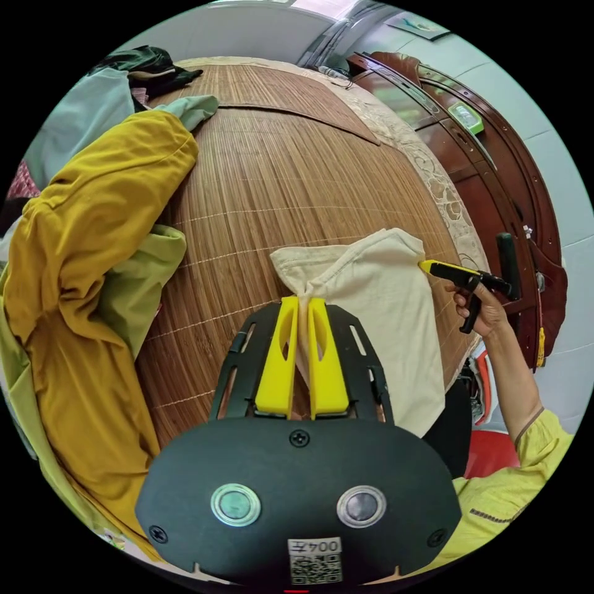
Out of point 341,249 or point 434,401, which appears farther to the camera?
point 434,401

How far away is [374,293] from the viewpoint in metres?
0.302

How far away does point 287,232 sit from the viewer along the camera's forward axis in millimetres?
292

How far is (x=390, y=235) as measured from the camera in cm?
33.2

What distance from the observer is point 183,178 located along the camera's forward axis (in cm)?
20.7

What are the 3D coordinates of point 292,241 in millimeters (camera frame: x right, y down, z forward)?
(-14, -106, 293)

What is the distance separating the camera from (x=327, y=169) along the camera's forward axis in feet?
1.210

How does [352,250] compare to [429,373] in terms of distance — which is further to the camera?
[429,373]

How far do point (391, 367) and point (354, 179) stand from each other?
0.480 metres

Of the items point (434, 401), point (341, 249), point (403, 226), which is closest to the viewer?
point (341, 249)

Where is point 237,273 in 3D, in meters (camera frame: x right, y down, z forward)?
(-0.094, -0.044, 0.249)

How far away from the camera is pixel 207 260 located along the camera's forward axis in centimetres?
23.4

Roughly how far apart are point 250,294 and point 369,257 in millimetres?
219

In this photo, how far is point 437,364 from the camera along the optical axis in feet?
1.232

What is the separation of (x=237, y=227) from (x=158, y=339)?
8.28 inches

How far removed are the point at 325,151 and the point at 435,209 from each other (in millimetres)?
670

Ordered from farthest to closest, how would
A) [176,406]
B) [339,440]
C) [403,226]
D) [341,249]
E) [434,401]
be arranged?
[403,226] > [434,401] > [341,249] > [176,406] > [339,440]

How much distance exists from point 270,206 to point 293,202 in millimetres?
50

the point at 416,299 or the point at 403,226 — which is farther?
the point at 403,226

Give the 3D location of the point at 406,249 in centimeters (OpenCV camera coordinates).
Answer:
(24.5, -12.4, 35.1)

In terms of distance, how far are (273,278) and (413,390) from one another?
0.386 meters

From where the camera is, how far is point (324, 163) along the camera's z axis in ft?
1.214

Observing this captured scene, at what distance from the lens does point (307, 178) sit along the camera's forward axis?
337 mm
